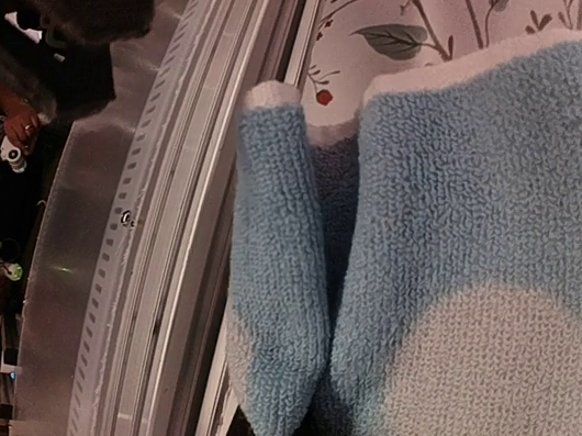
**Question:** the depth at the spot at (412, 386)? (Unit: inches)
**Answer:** about 2.8 inches

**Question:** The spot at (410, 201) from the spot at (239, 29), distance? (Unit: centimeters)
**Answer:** about 16.9 centimeters

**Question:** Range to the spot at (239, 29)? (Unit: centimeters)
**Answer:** about 19.5 centimeters

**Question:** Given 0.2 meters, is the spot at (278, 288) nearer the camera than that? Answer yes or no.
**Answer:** yes

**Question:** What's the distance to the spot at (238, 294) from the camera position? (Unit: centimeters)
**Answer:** about 8.7 centimeters

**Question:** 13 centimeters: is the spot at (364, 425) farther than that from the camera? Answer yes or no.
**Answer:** no

